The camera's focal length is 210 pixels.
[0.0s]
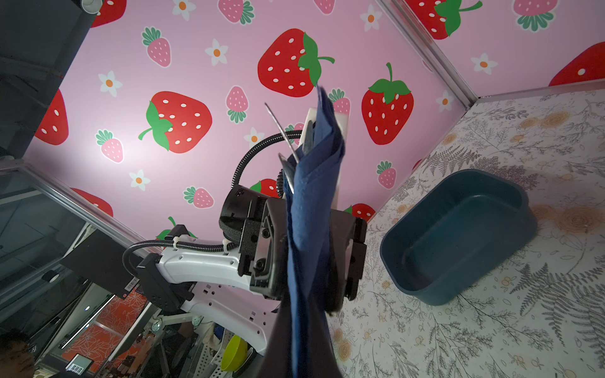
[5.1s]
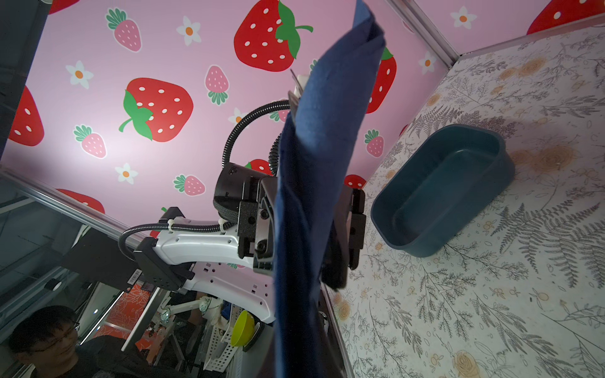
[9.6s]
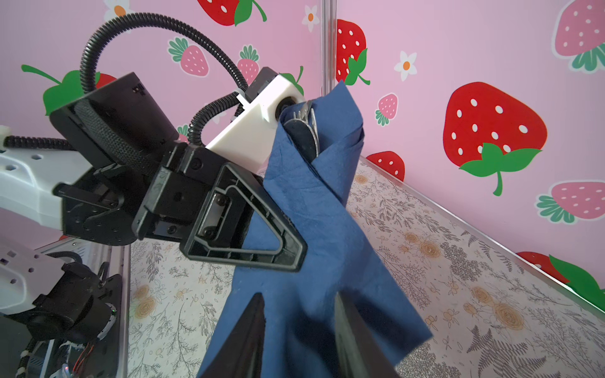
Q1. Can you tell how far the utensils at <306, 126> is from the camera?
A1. Approximately 130 millimeters

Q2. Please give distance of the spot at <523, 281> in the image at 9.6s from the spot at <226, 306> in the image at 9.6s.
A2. Approximately 552 millimeters

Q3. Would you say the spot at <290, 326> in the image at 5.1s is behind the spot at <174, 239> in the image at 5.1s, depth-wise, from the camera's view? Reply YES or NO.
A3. NO

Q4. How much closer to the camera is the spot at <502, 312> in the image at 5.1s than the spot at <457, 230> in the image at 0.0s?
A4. 149 millimeters

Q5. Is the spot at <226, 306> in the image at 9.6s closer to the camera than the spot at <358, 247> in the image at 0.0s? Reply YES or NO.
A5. YES

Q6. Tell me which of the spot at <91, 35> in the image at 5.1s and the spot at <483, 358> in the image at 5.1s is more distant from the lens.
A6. The spot at <91, 35> in the image at 5.1s

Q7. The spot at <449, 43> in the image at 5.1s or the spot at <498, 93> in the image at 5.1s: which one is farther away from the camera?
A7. The spot at <449, 43> in the image at 5.1s

